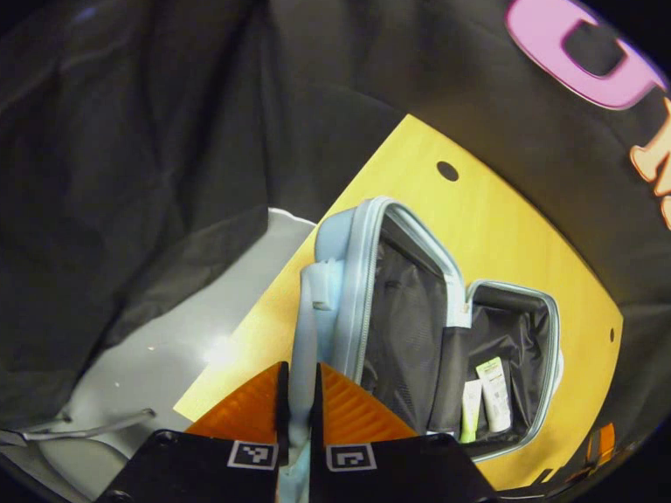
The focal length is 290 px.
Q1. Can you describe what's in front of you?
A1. My gripper with orange fingers is at a light blue zippered case holding two small tubes, on a yellow surface with dark fabric around it.

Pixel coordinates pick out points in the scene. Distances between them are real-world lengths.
Q2. What's the spatial distance between the point at (133, 251) and the point at (353, 288)? Round it.
A2. Around 71 cm, point to point.

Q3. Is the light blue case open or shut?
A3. The light blue case is open.

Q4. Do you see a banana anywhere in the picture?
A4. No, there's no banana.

